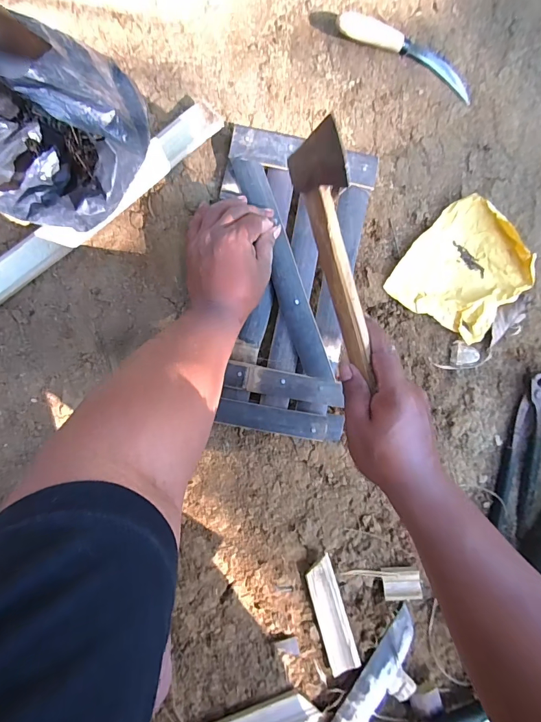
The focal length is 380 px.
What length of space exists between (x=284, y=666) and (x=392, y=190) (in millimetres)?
615

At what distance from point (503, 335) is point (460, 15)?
451mm

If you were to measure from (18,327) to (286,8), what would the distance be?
524 mm

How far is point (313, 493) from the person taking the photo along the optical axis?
484 mm

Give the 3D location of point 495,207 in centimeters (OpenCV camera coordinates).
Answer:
(30.6, -21.0, 50.7)

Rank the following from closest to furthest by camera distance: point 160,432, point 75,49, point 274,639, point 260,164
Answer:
point 160,432
point 75,49
point 260,164
point 274,639

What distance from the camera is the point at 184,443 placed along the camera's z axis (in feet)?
0.813

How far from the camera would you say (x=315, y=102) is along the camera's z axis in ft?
1.534

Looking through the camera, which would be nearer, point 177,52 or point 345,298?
point 345,298

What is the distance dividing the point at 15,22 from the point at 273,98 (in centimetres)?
28.8

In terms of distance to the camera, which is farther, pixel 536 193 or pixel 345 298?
pixel 536 193

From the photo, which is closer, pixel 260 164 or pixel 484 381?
pixel 260 164

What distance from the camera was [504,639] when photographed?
0.891ft

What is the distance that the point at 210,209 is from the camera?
394 mm

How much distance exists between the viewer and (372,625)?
0.499 m

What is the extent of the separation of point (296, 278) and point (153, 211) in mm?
189

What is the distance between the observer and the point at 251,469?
47.5 cm

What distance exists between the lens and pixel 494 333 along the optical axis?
51.2 centimetres

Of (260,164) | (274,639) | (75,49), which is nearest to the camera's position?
(75,49)

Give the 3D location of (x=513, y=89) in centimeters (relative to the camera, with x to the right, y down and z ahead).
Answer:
(33.7, -37.8, 51.1)

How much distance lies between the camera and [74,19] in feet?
1.388

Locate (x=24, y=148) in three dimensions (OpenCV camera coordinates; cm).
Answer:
(-25.8, -22.3, 37.8)

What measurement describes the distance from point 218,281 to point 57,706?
31.6 cm
